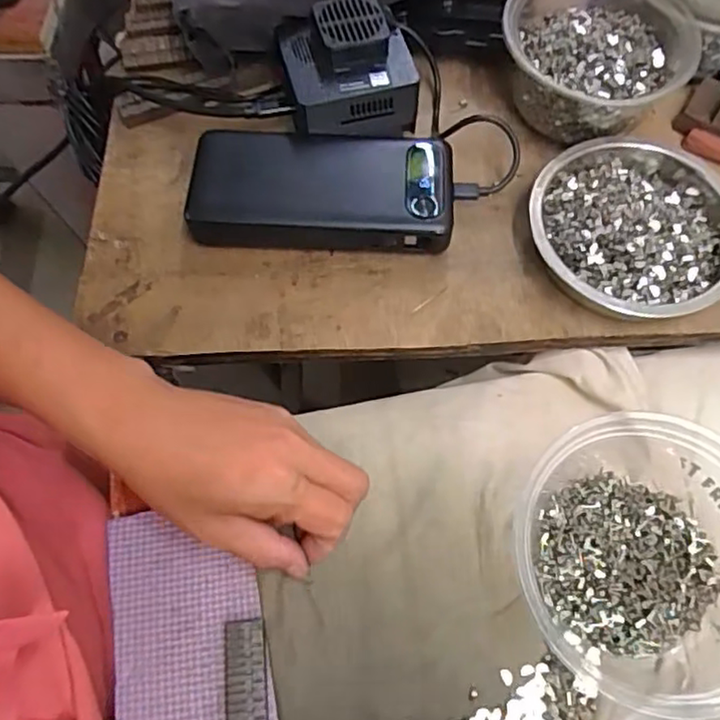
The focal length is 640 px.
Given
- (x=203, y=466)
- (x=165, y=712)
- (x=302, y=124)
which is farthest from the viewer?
(x=302, y=124)

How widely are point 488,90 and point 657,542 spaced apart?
316mm

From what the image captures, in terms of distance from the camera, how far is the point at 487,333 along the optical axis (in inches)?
14.45

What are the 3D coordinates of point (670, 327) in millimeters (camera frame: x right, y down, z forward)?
(180, -19, 366)

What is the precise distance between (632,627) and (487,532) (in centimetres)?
8.6

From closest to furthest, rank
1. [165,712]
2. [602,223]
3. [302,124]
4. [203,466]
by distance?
[203,466] < [165,712] < [602,223] < [302,124]

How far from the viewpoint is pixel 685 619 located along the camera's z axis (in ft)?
1.067

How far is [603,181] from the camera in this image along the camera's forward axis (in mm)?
396

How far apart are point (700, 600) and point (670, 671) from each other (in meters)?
0.040

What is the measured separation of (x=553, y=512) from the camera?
1.125 ft

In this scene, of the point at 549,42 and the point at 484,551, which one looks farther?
the point at 549,42

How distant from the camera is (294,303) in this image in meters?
0.378

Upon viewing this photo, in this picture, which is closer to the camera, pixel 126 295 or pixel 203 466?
pixel 203 466

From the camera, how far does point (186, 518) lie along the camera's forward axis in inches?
11.42

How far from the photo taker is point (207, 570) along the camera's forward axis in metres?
0.340

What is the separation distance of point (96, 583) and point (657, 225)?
376 millimetres

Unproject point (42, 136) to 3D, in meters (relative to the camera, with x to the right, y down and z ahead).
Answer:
(-0.301, -0.212, 0.624)

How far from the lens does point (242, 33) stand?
404 mm

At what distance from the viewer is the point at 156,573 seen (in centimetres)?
34.0

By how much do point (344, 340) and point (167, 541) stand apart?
0.146 meters

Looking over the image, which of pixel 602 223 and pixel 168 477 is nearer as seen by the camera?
pixel 168 477

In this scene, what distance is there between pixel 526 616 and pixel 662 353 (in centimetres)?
19.2

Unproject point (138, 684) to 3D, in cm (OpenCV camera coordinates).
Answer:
(-10.9, 16.0, 31.9)
